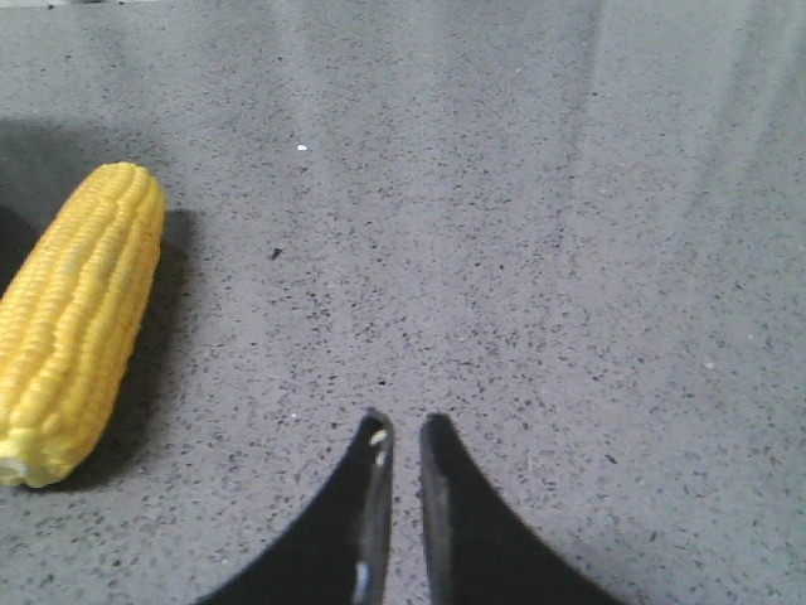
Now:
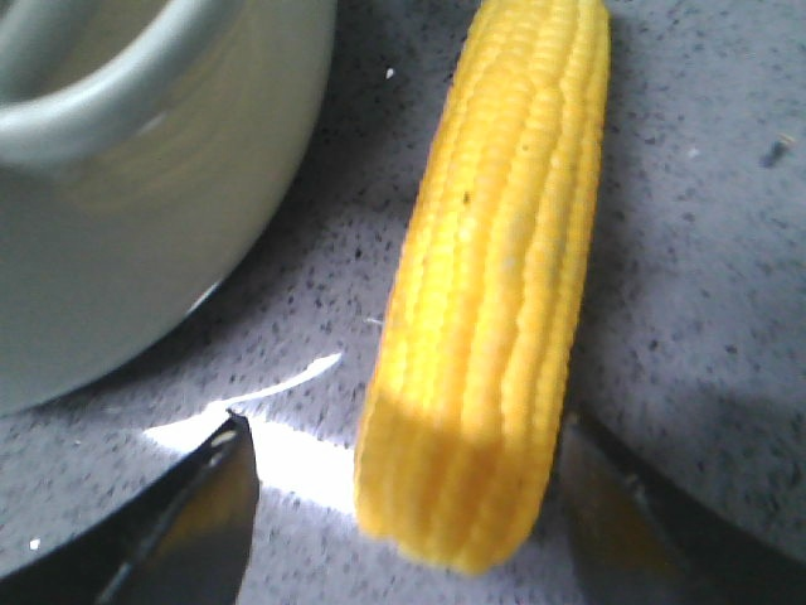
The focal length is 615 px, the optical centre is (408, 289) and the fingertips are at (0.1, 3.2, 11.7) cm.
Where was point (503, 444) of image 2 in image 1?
[51, 350]
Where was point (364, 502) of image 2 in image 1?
out of view
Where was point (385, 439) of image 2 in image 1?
out of view
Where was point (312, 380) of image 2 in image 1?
out of view
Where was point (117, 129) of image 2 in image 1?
out of view
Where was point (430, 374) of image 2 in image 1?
[4, 325]
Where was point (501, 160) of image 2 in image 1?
[72, 227]
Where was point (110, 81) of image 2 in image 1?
out of view
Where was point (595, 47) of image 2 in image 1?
[145, 193]
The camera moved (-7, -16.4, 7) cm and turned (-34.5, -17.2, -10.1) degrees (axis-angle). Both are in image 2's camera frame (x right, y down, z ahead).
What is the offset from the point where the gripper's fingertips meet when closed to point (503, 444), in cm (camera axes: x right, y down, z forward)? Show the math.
In image 1: (51, 350)
Lens distortion: small
With the camera's turn undone = (51, 350) rotated by (34.5, 17.2, 10.1) degrees = (264, -87)
Shift in y = -87 - 444 = -531 px
Pixels from centre = -87 - 289 = -376 px
Depth = (focal length * move down - pixels from centre * move ahead) / shift = (615 * (-16.4) - (-376) * 7) / (-531) = (-10086 - (-2632)) / (-531) = -7454 / (-531) = 14.0 cm
Right of the camera = (x - centre x) * depth / focal length = (503 - 408) * 14.0 / 615 = 2.2 cm
Down from the camera = (y - centre y) * depth / focal length = (444 - 289) * 14.0 / 615 = 3.5 cm
From the fingertips = (right, down, depth) - fingertips = (2.2, 3.5, 14.0) - (0.1, 3.2, 11.7) = (2.1, 0.3, 2.3) cm
Between the fingers? no
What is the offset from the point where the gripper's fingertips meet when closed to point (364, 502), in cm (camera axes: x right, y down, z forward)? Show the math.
In image 1: out of view, so can't triangulate
Depth: about 15.1 cm
Right of the camera = (x - centre x) * depth / focal length = (364 - 408) * 15.1 / 615 = -1.1 cm
Down from the camera = (y - centre y) * depth / focal length = (502 - 289) * 15.1 / 615 = 5.2 cm
From the fingertips = (right, down, depth) - fingertips = (-1.1, 5.2, 15.1) - (0.1, 3.2, 11.7) = (-1.2, 2.0, 3.4) cm
Between the fingers? no
